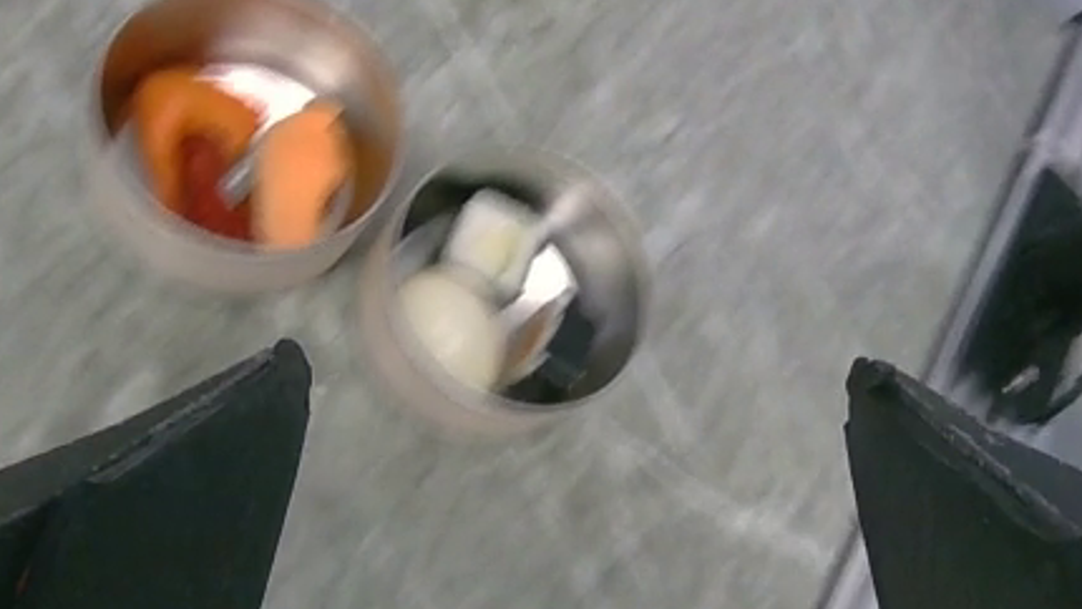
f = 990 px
(1) Camera distance of the orange-red chunks? Measure in inches.
Solution: 16.0 inches
(2) Camera distance of the whitish ball? Measure in inches.
Solution: 15.6 inches
(3) would the orange-red chunks be more than 4 inches across
Reply YES or NO.
Solution: NO
